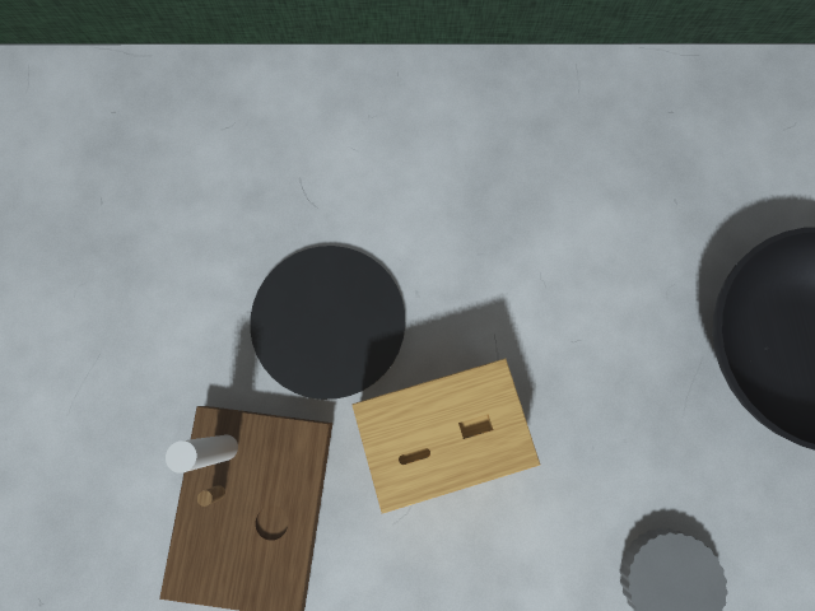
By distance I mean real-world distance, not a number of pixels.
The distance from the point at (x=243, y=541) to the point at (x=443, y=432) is 4.8 inches.
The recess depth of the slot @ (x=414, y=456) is 0.2 inches.
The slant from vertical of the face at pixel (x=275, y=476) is 90°.
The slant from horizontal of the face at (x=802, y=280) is 26°.
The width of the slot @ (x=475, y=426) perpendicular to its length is 0.3 inches.
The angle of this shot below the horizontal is 80°.
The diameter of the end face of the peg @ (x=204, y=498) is 0.3 inches.
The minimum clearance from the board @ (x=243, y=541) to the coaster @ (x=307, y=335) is 0.5 inches.
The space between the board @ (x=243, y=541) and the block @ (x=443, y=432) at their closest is 0.7 inches.
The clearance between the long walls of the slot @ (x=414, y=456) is 0.2 inches.
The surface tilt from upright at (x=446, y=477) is 90°.
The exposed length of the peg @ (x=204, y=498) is 0.8 inches.
